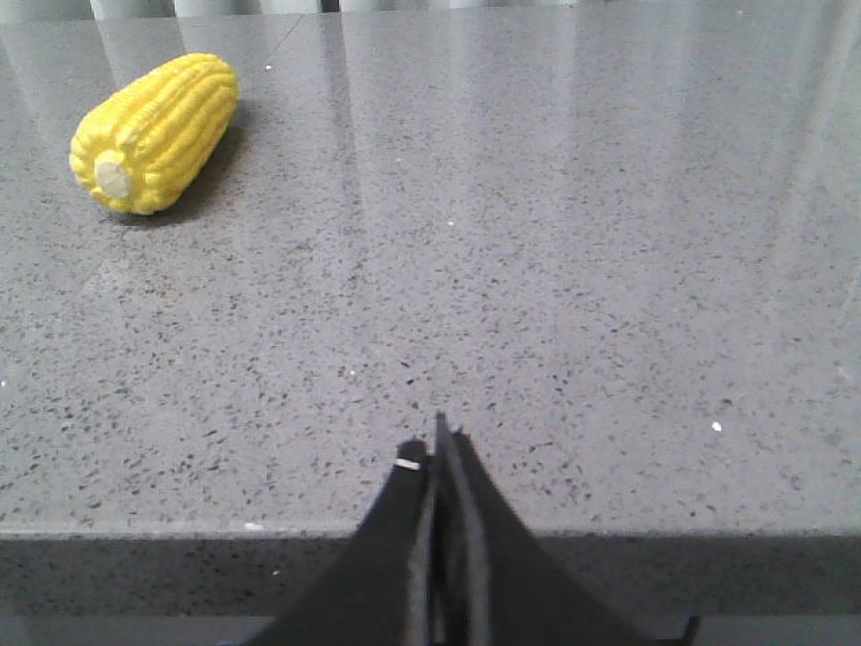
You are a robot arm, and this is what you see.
The depth at the corn near column 144, row 141 is 29.0 cm.
On the wrist cam picture, the corn near column 144, row 141 is away from where the fingers aim, vertically, by 3.6 cm up.
Laterally, the corn near column 144, row 141 lies away from the gripper tips by 12.7 cm to the left.
